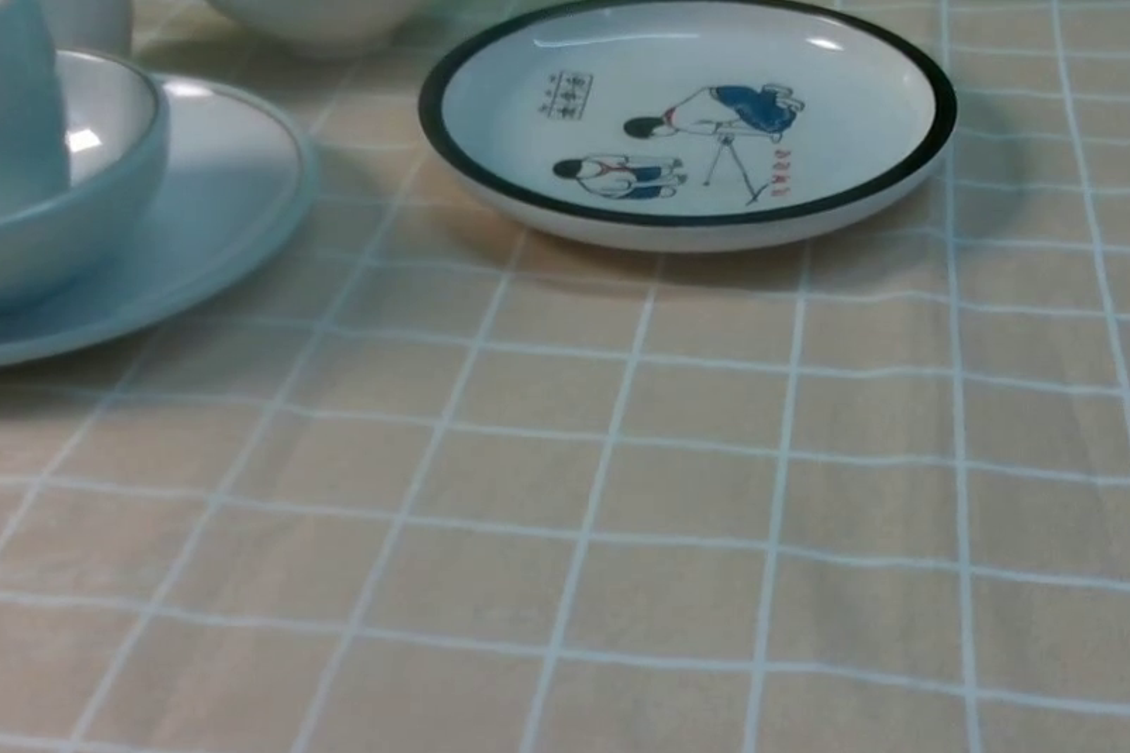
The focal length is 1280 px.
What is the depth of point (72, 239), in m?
0.355
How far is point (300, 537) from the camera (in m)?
0.326
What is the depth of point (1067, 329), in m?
0.400
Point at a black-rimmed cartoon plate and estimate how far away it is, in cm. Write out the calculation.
Position in the image: (671, 123)
Edge pixels: (421, 123), (954, 123)
Size in the image = 954 − 421 = 533 px
Real size ≈ 18.7 cm
Depth = focal length × real size ÷ size in the image = 1280 × 18.7 ÷ 533 = 44.9 cm
